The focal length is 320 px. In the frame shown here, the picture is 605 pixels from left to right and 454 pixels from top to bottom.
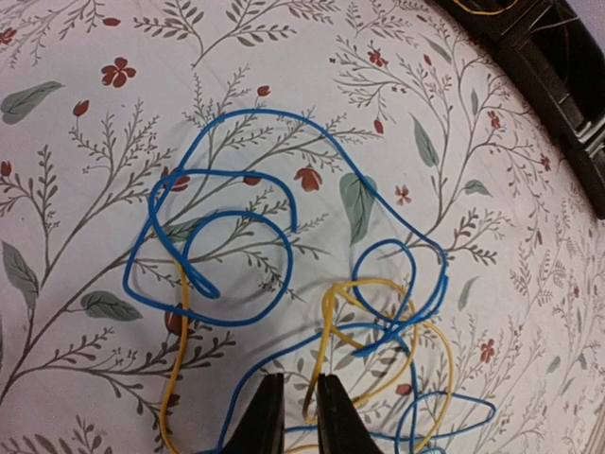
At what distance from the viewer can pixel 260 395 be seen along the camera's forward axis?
7.7 centimetres

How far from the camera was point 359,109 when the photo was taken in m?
0.157

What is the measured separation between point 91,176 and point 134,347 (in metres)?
0.067

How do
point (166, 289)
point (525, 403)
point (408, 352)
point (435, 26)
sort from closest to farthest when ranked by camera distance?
point (166, 289)
point (408, 352)
point (525, 403)
point (435, 26)

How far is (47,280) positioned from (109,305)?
0.088 feet

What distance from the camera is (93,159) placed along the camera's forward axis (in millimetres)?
108

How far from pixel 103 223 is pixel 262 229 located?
0.062m

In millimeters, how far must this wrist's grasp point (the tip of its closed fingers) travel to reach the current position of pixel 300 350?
26

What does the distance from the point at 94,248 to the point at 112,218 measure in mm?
13

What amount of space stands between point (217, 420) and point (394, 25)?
24.8 cm

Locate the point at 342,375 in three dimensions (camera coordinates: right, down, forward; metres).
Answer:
(0.018, 0.063, 0.122)

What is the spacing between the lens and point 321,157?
0.467ft

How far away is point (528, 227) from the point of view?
19.0 centimetres

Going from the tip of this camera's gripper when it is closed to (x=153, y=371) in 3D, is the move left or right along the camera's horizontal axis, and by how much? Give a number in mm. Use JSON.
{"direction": "left", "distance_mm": 53}

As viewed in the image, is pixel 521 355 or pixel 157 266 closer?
pixel 157 266

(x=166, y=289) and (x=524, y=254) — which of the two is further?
(x=524, y=254)

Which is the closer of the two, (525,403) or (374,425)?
(374,425)

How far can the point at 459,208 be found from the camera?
16.6cm

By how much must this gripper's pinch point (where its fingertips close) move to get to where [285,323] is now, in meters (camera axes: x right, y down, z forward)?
(-0.006, -0.013, 0.026)

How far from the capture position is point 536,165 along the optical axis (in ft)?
0.701

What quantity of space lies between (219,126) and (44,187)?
78mm

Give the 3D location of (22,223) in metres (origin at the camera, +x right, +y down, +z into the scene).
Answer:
(-0.107, 0.000, 0.092)

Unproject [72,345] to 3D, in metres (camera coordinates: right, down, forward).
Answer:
(-0.082, 0.044, 0.091)

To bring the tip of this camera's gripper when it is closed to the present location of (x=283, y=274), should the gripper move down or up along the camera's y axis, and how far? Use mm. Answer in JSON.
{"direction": "up", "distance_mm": 32}

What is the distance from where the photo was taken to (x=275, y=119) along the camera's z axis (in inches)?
5.47

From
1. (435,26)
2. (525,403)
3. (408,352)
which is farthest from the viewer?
(435,26)

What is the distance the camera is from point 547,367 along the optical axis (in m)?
0.171
